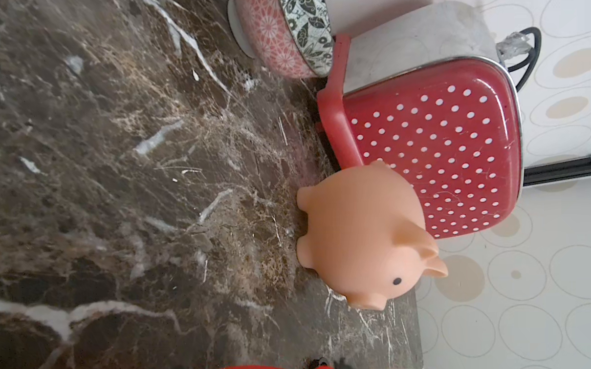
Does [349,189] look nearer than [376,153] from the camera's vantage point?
Yes

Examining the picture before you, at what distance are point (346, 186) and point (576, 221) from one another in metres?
0.753

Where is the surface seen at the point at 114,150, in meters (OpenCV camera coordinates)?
(-0.087, -0.015, 0.149)

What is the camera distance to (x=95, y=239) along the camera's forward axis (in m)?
0.132

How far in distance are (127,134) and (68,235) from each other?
5.5 cm

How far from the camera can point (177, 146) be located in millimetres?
187

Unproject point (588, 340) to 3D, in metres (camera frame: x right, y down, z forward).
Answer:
(0.567, 0.288, 0.700)

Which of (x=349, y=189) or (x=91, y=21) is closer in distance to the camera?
(x=91, y=21)

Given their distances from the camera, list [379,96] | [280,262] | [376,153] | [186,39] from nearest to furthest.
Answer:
[186,39] < [280,262] < [379,96] < [376,153]

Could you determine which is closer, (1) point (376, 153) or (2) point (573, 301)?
(1) point (376, 153)

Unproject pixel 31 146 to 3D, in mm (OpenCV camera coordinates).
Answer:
(-102, -14, 116)

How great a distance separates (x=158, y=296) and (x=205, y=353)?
4.6 cm

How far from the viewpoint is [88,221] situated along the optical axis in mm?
131

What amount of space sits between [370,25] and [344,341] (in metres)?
0.411

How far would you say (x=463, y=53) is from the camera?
0.342 m

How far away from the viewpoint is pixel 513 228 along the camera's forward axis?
832mm

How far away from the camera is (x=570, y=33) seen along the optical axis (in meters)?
0.533

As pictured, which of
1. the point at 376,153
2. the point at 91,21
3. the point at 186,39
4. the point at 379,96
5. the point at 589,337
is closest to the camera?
the point at 91,21

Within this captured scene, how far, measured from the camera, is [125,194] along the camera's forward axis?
150 millimetres

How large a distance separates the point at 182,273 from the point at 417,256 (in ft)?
0.594

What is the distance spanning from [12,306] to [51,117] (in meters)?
0.069

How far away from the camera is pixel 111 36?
0.524 ft

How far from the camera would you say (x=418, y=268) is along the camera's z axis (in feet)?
0.894
